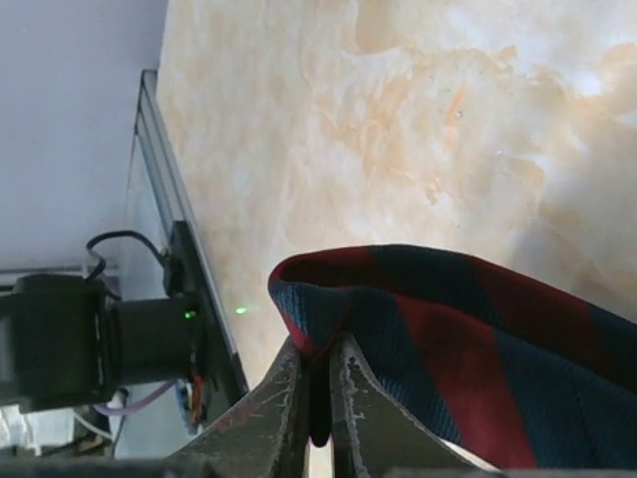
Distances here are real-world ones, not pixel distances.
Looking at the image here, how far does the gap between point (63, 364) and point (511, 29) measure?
0.329 metres

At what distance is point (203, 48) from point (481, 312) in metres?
0.358

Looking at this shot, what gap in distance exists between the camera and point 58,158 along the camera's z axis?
660 millimetres

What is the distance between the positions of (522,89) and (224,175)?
0.273 meters

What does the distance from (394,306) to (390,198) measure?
0.088 metres

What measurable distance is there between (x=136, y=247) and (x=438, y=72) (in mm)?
545

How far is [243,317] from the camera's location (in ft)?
1.278

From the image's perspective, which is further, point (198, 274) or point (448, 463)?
point (198, 274)

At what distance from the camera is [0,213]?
681mm

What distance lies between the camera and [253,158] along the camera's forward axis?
0.361 meters

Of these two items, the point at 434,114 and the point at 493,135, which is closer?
the point at 493,135

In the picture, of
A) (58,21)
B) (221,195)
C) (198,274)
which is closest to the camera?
(221,195)

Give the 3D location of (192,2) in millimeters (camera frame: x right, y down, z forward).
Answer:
(-96, -181, 464)

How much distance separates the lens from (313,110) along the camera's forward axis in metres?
0.287

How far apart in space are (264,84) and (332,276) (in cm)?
21.0

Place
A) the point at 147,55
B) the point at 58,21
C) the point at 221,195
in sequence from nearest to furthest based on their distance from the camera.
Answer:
the point at 221,195 < the point at 58,21 < the point at 147,55

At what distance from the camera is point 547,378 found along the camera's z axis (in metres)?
0.133

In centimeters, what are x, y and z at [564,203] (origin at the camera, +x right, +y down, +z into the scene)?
(6.6, -0.9, 15.7)

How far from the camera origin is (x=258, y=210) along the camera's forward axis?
35.8 centimetres

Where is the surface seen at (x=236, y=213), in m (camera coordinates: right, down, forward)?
(-0.053, -0.016, 0.392)

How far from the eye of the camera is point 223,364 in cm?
41.2

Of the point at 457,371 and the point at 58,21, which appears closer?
the point at 457,371

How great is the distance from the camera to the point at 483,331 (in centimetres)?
14.2
